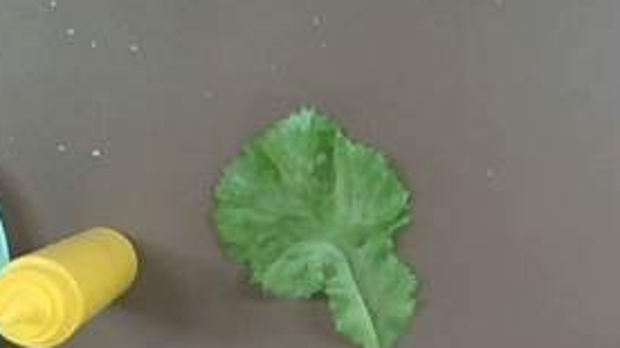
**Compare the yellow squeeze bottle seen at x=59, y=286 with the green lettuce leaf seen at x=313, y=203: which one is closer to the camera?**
yellow squeeze bottle

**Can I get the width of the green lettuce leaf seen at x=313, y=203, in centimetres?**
14.2

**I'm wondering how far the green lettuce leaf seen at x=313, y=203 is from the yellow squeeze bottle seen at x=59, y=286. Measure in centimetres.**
18.5

